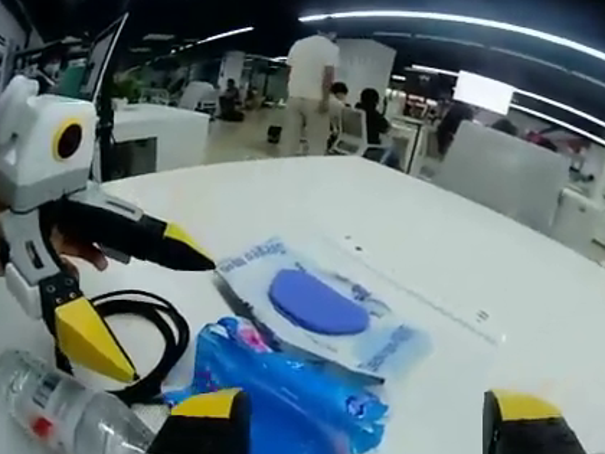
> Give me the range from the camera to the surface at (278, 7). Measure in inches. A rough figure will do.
159 in
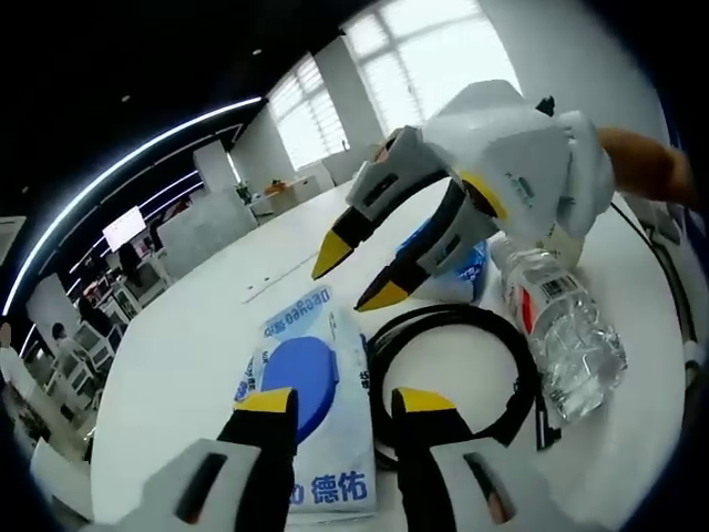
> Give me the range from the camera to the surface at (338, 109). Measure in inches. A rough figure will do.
99 in
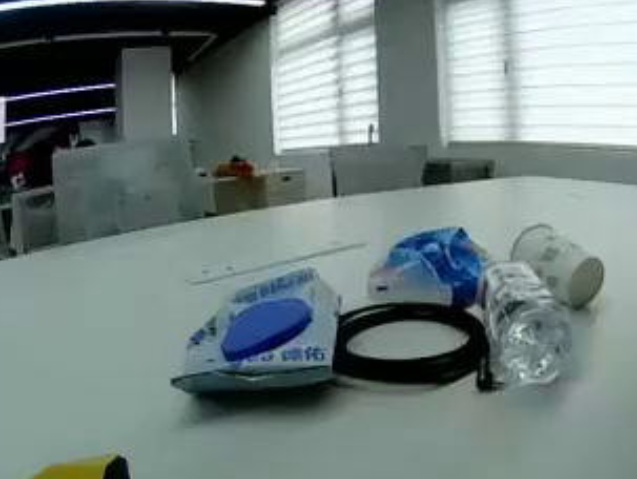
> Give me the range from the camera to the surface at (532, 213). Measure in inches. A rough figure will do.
36 in
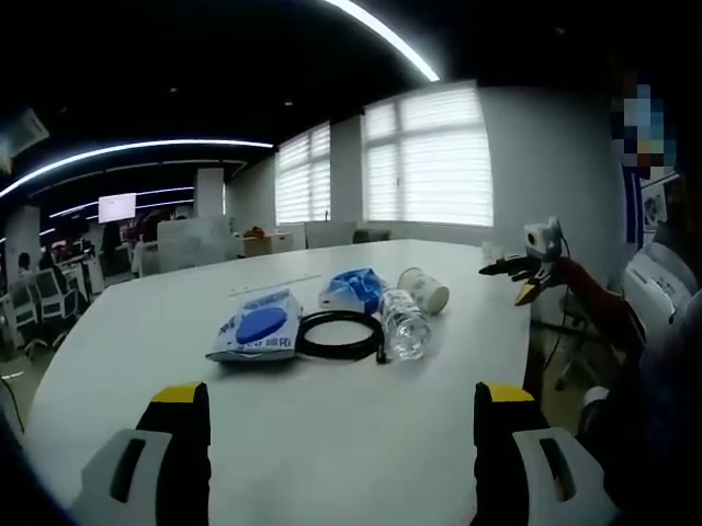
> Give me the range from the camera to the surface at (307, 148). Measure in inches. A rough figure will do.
146 in
